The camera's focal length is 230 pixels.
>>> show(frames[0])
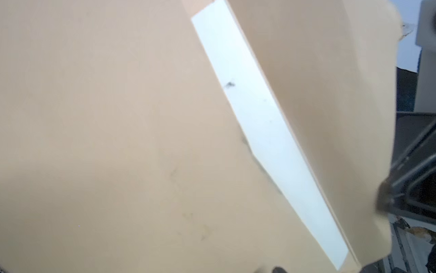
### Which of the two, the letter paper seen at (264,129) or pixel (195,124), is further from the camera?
From the camera's viewpoint, the farther of the letter paper seen at (264,129) and pixel (195,124) is the letter paper seen at (264,129).

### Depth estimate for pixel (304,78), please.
The distance between the lens and pixel (304,78) is 102 mm.

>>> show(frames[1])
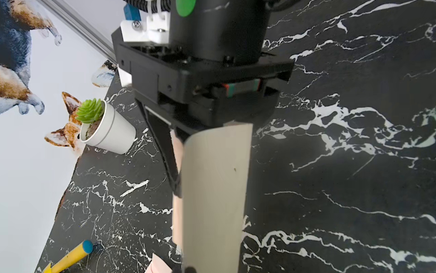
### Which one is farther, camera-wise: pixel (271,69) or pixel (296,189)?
Comparing pixel (296,189) and pixel (271,69), the more distant object is pixel (296,189).

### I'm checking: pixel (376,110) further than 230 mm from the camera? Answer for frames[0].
No

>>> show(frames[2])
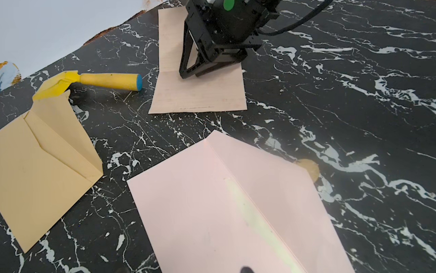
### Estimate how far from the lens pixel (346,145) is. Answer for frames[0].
Along the camera's viewing axis, pixel (346,145) is 114 mm out.

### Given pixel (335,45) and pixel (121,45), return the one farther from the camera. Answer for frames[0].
Of pixel (335,45) and pixel (121,45), the one farther from the camera is pixel (335,45).

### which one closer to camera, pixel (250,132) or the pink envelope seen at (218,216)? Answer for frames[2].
Of pixel (250,132) and the pink envelope seen at (218,216), nearest the camera position is the pink envelope seen at (218,216).

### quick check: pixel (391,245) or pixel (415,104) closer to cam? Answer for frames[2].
For pixel (391,245) versus pixel (415,104), closer to the camera is pixel (391,245).

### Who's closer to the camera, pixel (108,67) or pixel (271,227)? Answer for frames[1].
Checking pixel (108,67) against pixel (271,227), the one with less depth is pixel (271,227).

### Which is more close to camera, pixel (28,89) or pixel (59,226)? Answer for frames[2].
Of pixel (28,89) and pixel (59,226), the camera is closer to pixel (59,226).

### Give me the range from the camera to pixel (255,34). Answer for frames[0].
Pixel (255,34) is at a depth of 93 mm.

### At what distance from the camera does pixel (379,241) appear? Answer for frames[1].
The z-distance from the camera to pixel (379,241) is 206 mm.

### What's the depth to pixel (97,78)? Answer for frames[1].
The camera sees pixel (97,78) at a depth of 688 mm.

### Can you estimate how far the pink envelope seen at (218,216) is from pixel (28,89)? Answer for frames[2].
The direct distance between pixel (28,89) and the pink envelope seen at (218,216) works out to 422 mm.

